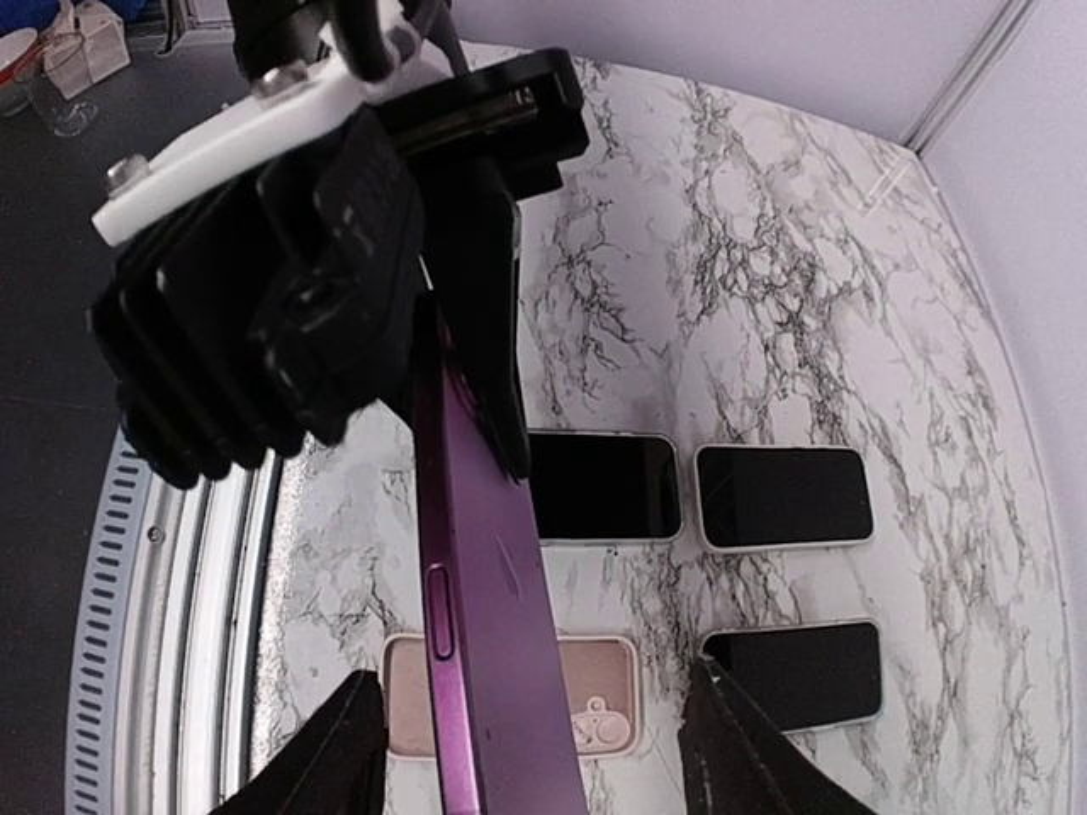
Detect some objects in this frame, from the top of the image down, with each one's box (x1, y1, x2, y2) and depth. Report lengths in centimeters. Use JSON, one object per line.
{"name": "black smartphone", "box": [530, 431, 681, 543], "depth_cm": 36.9}
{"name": "black smartphone", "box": [696, 447, 873, 552], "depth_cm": 37.9}
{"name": "black smartphone", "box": [703, 621, 881, 732], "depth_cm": 33.0}

